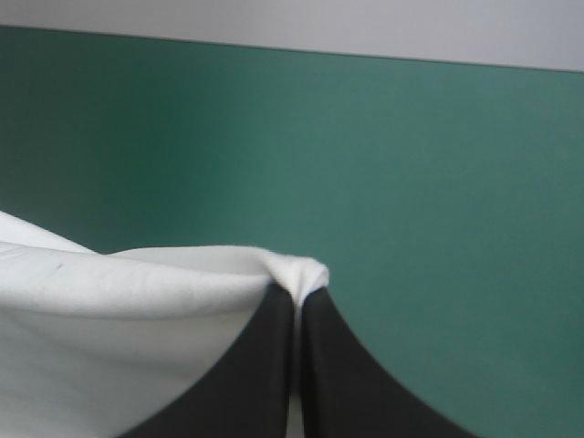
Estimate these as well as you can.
Of the spot at pixel (x=221, y=192) and the spot at pixel (x=376, y=399), which lies nearer to the camera?
the spot at pixel (x=376, y=399)

Please compare the spot at pixel (x=472, y=52) and the spot at pixel (x=431, y=284) and say which is nearer to the camera.
the spot at pixel (x=431, y=284)

What distance separates the spot at pixel (x=194, y=63) from the camera?
~55.7 centimetres

How far from the camera would you say the spot at pixel (x=502, y=281) is?
~46.1 centimetres

